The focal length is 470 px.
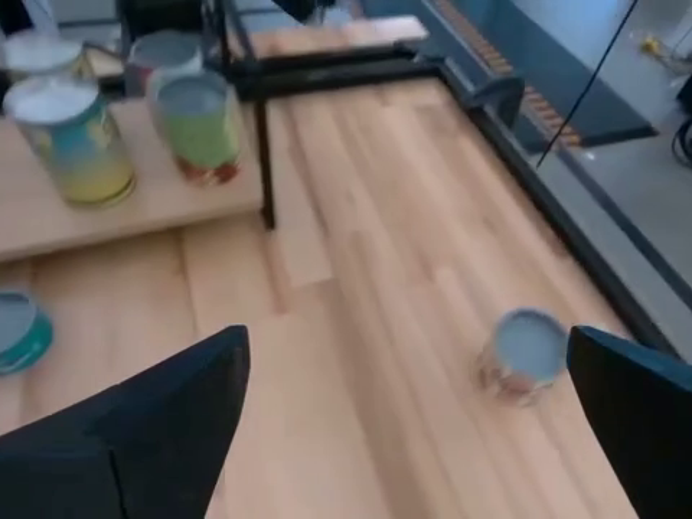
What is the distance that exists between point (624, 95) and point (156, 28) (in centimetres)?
237.4

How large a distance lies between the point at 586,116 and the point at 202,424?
7.853 ft

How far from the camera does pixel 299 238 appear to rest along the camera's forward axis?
49.4cm

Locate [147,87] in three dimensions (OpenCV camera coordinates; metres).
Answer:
(-0.190, -0.166, 0.461)

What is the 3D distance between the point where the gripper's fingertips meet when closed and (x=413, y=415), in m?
0.299

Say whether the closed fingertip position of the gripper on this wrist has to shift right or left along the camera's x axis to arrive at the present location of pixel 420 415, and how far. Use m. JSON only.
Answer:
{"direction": "right", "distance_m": 0.046}

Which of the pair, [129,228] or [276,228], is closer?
[129,228]

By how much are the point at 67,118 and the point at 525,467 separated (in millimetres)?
452

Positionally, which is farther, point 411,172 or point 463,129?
point 463,129

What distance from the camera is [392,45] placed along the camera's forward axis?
0.712m

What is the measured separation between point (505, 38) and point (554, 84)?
0.448m

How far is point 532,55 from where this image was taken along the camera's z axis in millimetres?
2392

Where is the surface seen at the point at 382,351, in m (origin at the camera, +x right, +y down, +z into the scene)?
(0.034, 0.082, 0.418)

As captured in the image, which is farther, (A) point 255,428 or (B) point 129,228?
(B) point 129,228

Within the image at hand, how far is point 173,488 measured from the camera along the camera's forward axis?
76 millimetres

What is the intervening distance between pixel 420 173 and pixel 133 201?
12.42 inches

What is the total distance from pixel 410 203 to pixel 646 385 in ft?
1.519

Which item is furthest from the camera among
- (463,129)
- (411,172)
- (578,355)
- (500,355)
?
(463,129)

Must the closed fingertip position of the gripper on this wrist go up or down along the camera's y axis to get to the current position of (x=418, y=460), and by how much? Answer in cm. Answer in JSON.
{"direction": "down", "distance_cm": 13.8}

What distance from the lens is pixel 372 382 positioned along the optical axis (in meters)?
0.400

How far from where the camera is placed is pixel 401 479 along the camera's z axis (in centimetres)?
35.3

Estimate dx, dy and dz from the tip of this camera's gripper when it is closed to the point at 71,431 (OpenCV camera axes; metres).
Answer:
(-0.052, 0.003, -0.046)

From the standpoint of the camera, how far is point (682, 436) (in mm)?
71

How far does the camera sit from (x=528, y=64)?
233.9 cm

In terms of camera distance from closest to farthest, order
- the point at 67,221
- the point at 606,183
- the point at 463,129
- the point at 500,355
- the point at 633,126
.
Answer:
the point at 500,355
the point at 67,221
the point at 463,129
the point at 606,183
the point at 633,126

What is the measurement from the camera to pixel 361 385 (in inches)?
15.65

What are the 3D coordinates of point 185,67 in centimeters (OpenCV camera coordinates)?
(-15.3, -18.4, 45.7)
